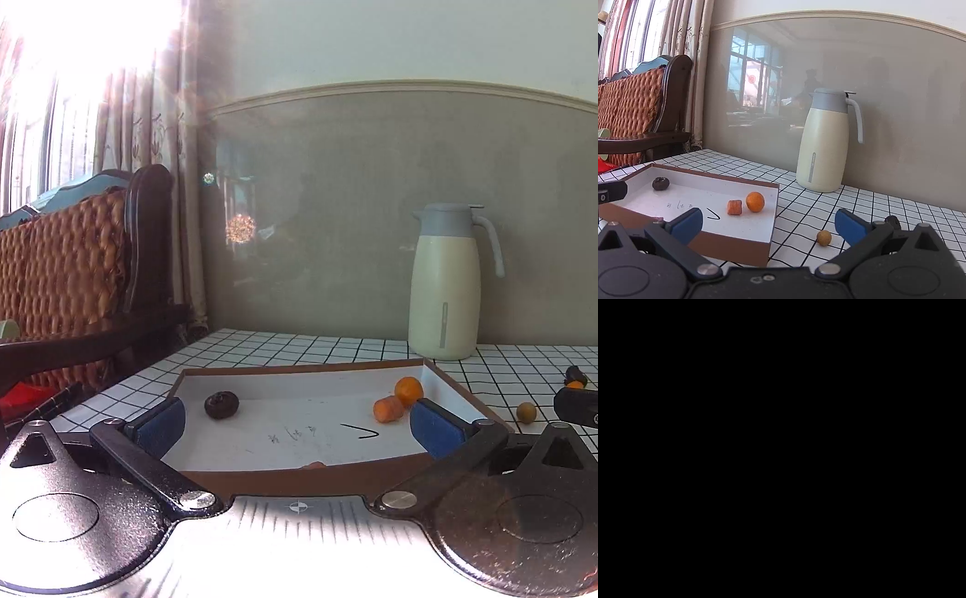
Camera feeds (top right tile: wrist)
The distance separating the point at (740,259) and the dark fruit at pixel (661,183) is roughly 281 millimetres.
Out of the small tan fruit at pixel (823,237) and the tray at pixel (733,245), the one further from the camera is the small tan fruit.
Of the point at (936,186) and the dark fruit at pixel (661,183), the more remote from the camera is the point at (936,186).
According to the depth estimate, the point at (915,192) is 543 millimetres from the camera.
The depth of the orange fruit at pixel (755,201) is 390 millimetres.
